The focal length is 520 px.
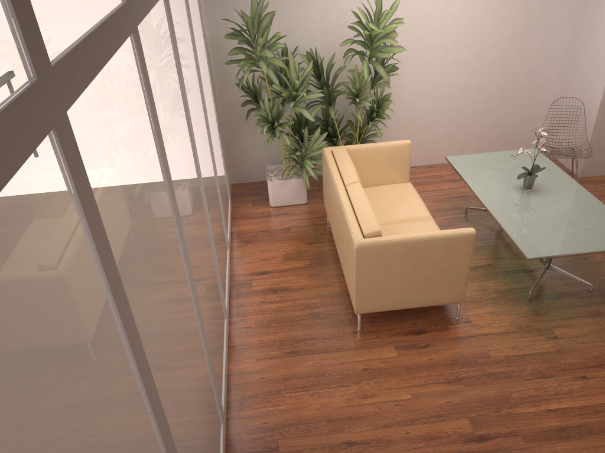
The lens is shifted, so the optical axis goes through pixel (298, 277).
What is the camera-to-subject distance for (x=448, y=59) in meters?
5.72

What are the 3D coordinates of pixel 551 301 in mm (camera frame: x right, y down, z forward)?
(2042, 194, 4211)

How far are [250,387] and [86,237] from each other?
2567 mm

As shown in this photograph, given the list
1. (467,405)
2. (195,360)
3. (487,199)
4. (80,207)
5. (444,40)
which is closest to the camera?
(80,207)

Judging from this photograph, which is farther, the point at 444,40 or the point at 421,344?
the point at 444,40

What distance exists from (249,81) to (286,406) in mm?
3721

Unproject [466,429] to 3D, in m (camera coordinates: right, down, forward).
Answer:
(1.05, 0.96, 3.26)

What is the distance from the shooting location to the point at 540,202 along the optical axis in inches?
173

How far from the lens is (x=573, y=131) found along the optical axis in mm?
5935

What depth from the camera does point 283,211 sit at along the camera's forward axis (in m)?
5.70

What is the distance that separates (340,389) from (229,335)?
1027 mm

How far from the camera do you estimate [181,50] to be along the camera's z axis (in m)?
3.20

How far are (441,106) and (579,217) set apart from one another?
246 centimetres

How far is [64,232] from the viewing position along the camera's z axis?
112 cm

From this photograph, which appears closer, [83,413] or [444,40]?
[83,413]

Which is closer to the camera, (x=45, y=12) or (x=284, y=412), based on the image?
(x=45, y=12)

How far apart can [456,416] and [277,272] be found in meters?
2.09

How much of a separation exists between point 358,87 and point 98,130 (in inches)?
156

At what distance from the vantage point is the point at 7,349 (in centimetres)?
84

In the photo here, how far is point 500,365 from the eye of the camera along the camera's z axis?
145 inches

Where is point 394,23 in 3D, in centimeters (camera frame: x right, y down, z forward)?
(87, -230, 473)

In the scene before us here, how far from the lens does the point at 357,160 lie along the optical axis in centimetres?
505

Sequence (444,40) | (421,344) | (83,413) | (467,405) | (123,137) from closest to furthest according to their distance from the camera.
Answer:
1. (83,413)
2. (123,137)
3. (467,405)
4. (421,344)
5. (444,40)
